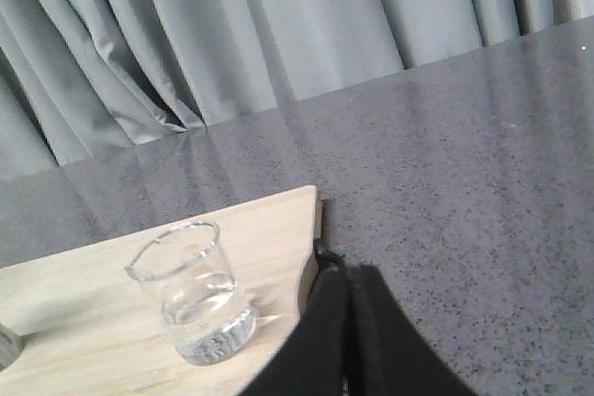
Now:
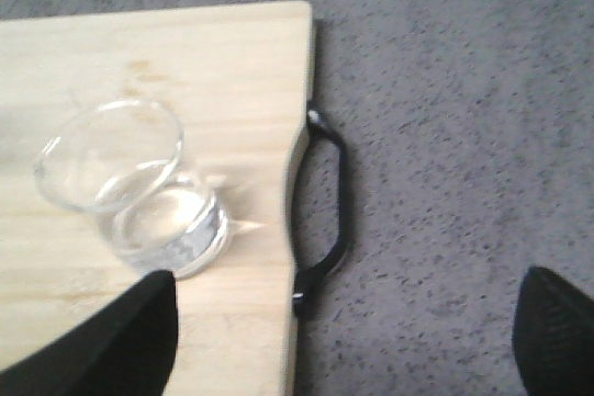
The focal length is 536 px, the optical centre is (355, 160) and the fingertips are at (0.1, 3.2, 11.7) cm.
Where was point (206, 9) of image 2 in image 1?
[243, 203]
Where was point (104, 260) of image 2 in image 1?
[165, 362]
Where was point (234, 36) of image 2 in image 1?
[262, 214]
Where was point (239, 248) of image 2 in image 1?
[265, 333]
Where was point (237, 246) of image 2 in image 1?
[263, 332]
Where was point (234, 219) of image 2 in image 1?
[260, 317]
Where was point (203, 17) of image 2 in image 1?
[240, 208]
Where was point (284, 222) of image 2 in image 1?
[297, 311]
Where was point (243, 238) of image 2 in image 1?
[267, 327]
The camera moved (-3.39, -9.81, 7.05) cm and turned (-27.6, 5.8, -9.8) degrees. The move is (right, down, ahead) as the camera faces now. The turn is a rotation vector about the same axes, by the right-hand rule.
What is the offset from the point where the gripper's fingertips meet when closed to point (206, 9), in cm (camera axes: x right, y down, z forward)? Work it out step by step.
Match in image 1: (243, 203)
Lens distortion: small
With the camera's turn undone = (243, 203) rotated by (27.6, -5.8, 9.8) degrees = (188, -98)
Parallax in y = -98 - 9 = -107 px
Pixels from centre = -98 - 160 = -258 px
Depth = (focal length * move down - pixels from centre * move ahead) / parallax = (536 * (-9.81) - (-258) * 7.05) / (-107) = (-5258.16 - (-1818.9)) / (-107) = -3439.26 / (-107) = 32.1 cm
Right of the camera = (x - centre x) * depth / focal length = (206 - 355) * 32.1 / 536 = -8.9 cm
Down from the camera = (y - centre y) * depth / focal length = (9 - 160) * 32.1 / 536 = -9.0 cm
From the fingertips = (right, down, depth) - fingertips = (-8.9, -9.0, 32.1) - (0.1, 3.2, 11.7) = (-9.0, -12.2, 20.4) cm
If I closed now, would that point be between the fingertips? no
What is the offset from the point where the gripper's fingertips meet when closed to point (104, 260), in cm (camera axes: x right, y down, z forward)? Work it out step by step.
Match in image 1: (165, 362)
Lens distortion: small
With the camera's turn undone = (165, 362) rotated by (27.6, -5.8, 9.8) degrees = (101, 59)
Parallax in y = 59 - 260 = -201 px
Pixels from centre = 59 - 160 = -101 px
Depth = (focal length * move down - pixels from centre * move ahead) / parallax = (536 * (-9.81) - (-101) * 7.05) / (-201) = (-5258.16 - (-712.05)) / (-201) = -4546.11 / (-201) = 22.6 cm
Right of the camera ~ -10.4 cm
Down from the camera ~ 4.2 cm
From the fingertips = (right, down, depth) - fingertips = (-10.4, 4.2, 22.6) - (0.1, 3.2, 11.7) = (-10.5, 1.0, 10.9) cm
If I closed now, would that point be between the fingertips? no
